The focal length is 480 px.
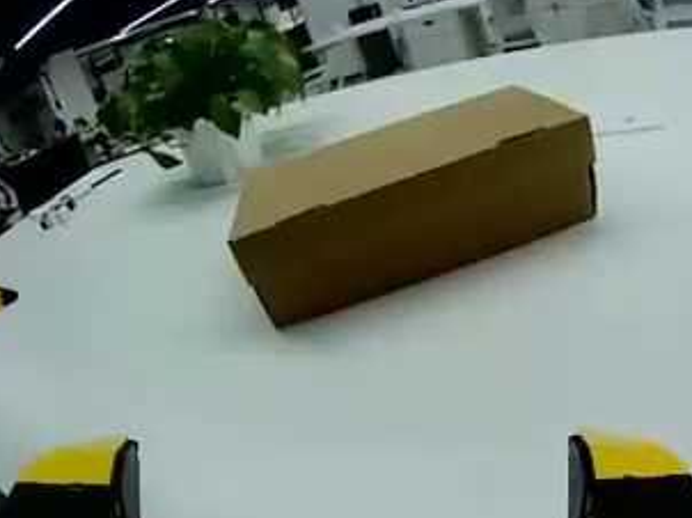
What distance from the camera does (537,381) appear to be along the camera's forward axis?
0.861 feet

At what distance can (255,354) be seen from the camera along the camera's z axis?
0.38 m

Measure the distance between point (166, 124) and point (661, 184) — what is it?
2.340ft

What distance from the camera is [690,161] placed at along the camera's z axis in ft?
1.27

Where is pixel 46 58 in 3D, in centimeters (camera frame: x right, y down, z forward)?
(-380.9, -248.2, 487.5)

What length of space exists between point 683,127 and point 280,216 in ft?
1.53

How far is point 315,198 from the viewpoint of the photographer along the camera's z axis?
367 millimetres

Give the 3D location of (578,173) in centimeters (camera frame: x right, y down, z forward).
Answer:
(18.7, -6.8, 35.3)

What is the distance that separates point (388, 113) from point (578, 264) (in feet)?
2.03

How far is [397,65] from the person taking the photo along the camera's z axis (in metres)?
4.71

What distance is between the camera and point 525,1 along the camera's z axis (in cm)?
245.2

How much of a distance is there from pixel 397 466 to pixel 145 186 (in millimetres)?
1014

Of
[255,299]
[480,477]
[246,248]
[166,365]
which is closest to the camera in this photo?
[480,477]

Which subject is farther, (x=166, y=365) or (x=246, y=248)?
(x=166, y=365)

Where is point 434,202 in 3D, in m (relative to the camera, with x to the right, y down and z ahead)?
(0.066, -0.042, 0.355)

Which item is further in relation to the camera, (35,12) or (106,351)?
(35,12)

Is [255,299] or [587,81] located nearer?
[255,299]

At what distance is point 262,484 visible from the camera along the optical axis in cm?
26.6

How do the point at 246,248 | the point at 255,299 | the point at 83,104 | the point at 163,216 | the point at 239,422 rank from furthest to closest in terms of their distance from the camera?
the point at 83,104 > the point at 163,216 > the point at 255,299 > the point at 246,248 > the point at 239,422

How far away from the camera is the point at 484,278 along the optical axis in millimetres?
363

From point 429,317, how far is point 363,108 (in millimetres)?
714

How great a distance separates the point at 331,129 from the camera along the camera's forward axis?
2.958 ft
